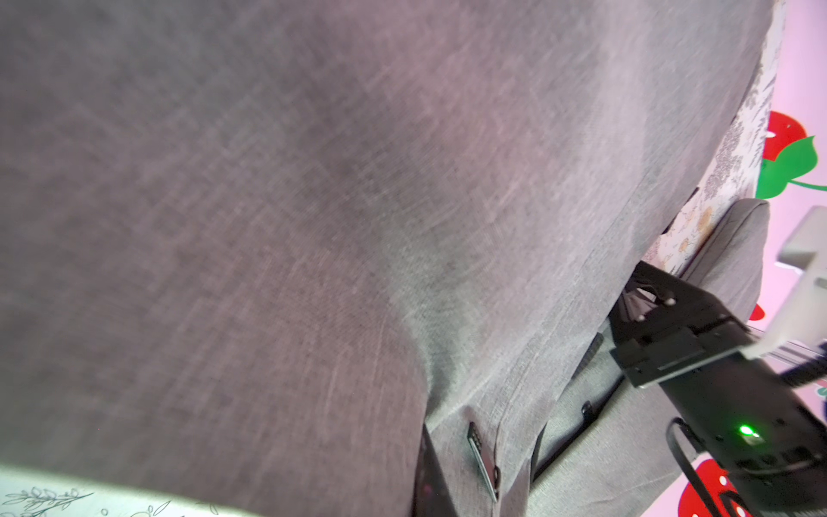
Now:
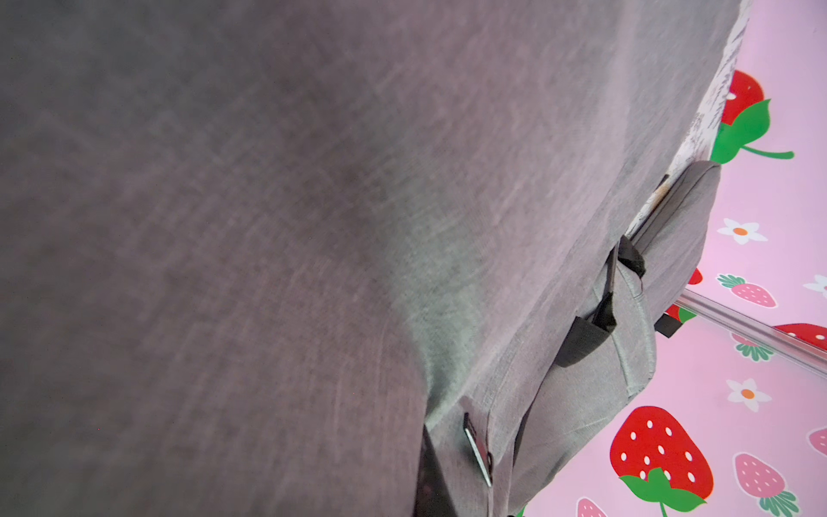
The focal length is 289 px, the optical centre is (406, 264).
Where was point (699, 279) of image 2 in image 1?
[761, 315]
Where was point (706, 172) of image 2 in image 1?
[753, 210]
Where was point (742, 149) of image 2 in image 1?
[790, 183]
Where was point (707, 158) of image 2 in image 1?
[752, 195]
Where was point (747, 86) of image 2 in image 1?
[786, 125]
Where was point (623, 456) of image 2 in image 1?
[694, 515]
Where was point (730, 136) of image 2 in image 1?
[775, 172]
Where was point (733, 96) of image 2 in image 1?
[772, 134]
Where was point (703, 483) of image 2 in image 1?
out of view
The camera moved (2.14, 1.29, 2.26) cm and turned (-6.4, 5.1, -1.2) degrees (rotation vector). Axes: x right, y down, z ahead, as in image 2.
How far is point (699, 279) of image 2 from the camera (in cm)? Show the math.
Match in image 1: (761, 315)
Lens distortion: small
With the camera's turn undone = (761, 315) rotated by (6.4, -5.1, 1.2) degrees = (698, 285)
Disparity in y = 285 − 279 = 6 px, too small to triangulate
Depth by eye ≈ 67.8 cm
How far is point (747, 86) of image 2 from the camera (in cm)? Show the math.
Match in image 1: (786, 125)
Lens distortion: small, but non-square pixels can throw off triangulation
Depth by eye ≈ 36.2 cm
